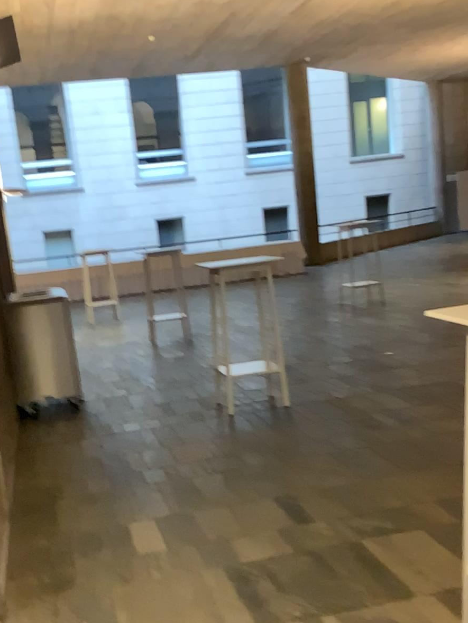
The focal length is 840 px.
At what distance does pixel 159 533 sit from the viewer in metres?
4.19

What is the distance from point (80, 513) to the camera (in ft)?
14.9

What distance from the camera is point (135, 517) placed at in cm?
444

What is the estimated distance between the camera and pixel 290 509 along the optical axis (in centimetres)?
433

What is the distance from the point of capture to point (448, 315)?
8.88 ft

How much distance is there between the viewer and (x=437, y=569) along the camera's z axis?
136 inches

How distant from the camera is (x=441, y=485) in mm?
4401

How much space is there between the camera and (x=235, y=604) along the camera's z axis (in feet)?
11.0

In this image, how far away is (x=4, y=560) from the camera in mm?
3883
